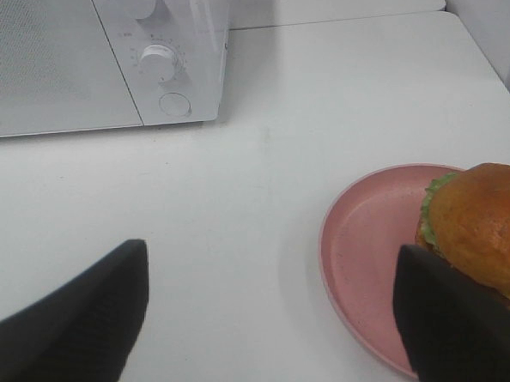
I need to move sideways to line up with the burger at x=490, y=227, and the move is 14.5 centimeters to the right.
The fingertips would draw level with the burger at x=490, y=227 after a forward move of 14.6 centimeters.
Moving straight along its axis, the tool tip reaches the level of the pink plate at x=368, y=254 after 23.0 centimeters.
